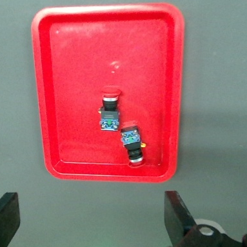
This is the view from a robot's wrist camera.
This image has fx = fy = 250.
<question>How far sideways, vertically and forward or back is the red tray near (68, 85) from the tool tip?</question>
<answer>2.7 inches left; 3.5 inches up; 13.3 inches forward</answer>
